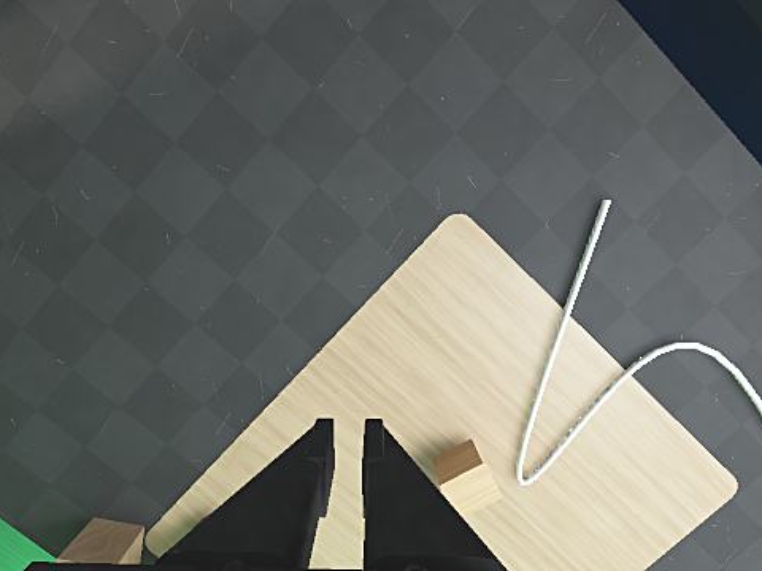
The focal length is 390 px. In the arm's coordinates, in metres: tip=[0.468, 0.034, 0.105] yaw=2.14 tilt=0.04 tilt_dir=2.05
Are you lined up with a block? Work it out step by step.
Block: pixel (465, 478)
Going straight down, the gripper lands at: (357, 313)
Offset right in the picture ≈ 0.087 m
Offset up in the picture ≈ -0.129 m
Picture right, in the arm's axes = (cos(yaw), sin(yaw)) = (cos(2.14), sin(2.14)) = (-0.539, 0.842)
Picture up, in the arm's axes = (-sin(yaw), cos(yaw)) = (-0.842, -0.539)
Move = offset right * picture right + offset up * picture up = 0.087 * (-0.539, 0.842) + (-0.129) * (-0.842, -0.539) = (0.062, 0.143) m
Target = tip + move = (0.468, 0.034) + (0.062, 0.143) = (0.530, 0.177) m
Length of the move = sqrt(0.062^2 + 0.143^2) = 0.156 m
Lined up (within 0.02 m)? 0.156 >= 0.02, so no
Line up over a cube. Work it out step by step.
Cube: pixel (105, 543)
Going straight down, the gripper lands at: (357, 313)
Offset right in the picture ≈ -0.219 m
Offset up in the picture ≈ -0.198 m
Picture right, in the arm's axes = (cos(yaw), sin(yaw)) = (cos(2.14), sin(2.14)) = (-0.539, 0.842)
Picture up, in the arm's axes = (-sin(yaw), cos(yaw)) = (-0.842, -0.539)
Move = offset right * picture right + offset up * picture up = -0.219 * (-0.539, 0.842) + (-0.198) * (-0.842, -0.539) = (0.285, -0.078) m
Target = tip + move = (0.468, 0.034) + (0.285, -0.078) = (0.753, -0.044) m
Length of the move = sqrt(0.285^2 + (-0.078)^2) = 0.295 m
Already lined up (within 0.02 m)? 0.295 >= 0.02, so no
